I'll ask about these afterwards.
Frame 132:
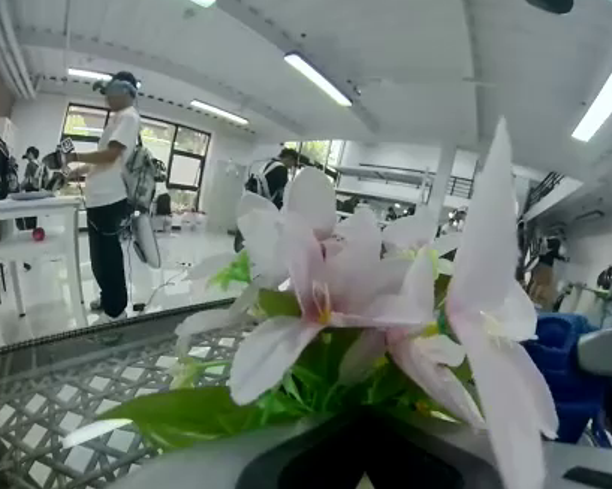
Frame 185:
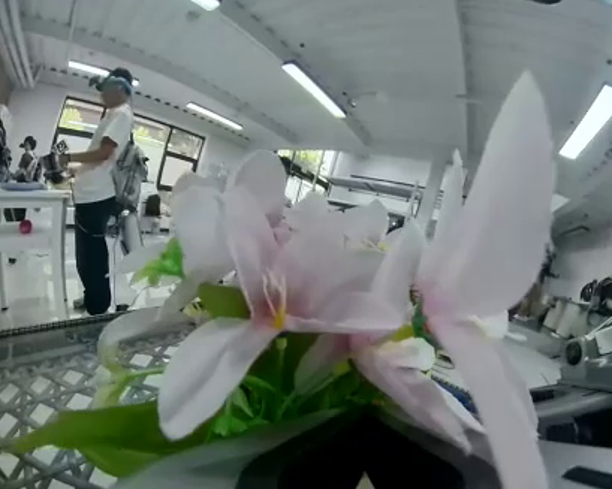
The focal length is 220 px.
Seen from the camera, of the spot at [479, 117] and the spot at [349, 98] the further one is the spot at [349, 98].
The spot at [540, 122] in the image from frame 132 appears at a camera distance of 185 cm.
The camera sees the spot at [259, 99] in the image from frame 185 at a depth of 389 cm.
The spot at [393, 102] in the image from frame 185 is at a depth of 286 cm.
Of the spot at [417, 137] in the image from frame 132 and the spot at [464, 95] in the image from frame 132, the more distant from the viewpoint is the spot at [417, 137] in the image from frame 132.
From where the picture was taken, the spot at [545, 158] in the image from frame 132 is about 234 cm away.
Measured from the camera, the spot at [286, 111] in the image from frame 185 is 414 cm away.
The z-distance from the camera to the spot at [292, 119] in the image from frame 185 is 437 cm.
